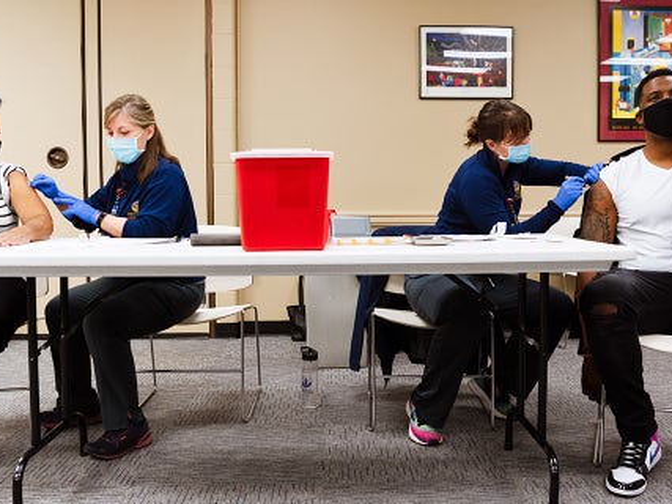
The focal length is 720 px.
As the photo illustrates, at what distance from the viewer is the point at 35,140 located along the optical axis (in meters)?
4.01

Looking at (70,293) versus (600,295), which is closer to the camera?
(600,295)

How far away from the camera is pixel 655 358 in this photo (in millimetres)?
3479

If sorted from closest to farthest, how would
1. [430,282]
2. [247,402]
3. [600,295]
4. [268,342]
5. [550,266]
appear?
[550,266], [600,295], [430,282], [247,402], [268,342]

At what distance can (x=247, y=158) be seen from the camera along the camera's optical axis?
1.60 metres

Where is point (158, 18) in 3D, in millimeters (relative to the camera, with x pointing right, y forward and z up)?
(-980, 3991, 1289)

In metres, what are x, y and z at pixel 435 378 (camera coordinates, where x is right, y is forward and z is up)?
(0.31, 2.24, -0.40)

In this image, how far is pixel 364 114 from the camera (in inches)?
163

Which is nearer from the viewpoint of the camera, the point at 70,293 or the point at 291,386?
the point at 70,293

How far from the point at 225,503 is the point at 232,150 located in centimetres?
253

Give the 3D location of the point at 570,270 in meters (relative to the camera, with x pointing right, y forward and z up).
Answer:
(0.52, 1.59, -0.04)

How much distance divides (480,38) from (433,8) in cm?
32

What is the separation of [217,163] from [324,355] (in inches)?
56.9

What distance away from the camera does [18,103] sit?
3987mm

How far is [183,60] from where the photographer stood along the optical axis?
13.2 ft

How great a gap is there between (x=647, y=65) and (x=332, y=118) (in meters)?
1.84

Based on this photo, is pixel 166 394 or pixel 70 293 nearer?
pixel 70 293

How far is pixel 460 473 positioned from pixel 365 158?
2422mm

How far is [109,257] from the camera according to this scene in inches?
60.8

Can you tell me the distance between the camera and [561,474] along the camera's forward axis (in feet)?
6.62

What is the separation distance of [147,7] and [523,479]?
10.5 feet

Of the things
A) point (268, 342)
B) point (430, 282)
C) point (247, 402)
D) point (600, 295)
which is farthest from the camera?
point (268, 342)

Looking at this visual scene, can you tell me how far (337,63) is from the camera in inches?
162
